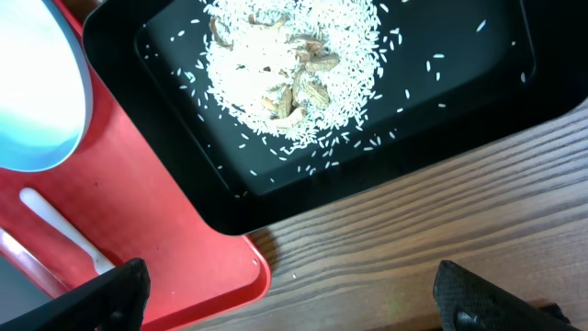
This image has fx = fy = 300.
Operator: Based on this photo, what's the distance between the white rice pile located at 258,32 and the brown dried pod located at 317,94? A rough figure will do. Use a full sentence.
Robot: The distance separating the white rice pile located at 258,32 and the brown dried pod located at 317,94 is roughly 0.06 m.
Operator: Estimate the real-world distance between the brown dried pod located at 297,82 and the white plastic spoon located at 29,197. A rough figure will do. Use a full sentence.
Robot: Going straight from the brown dried pod located at 297,82 to the white plastic spoon located at 29,197 covers 0.32 m.
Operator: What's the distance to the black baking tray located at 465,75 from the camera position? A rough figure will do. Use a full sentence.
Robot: The distance between the camera and the black baking tray located at 465,75 comes out to 0.20 m.
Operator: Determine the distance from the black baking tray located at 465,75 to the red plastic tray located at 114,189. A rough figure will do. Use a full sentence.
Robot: Taking depth into account, the black baking tray located at 465,75 and the red plastic tray located at 114,189 are 0.32 m apart.
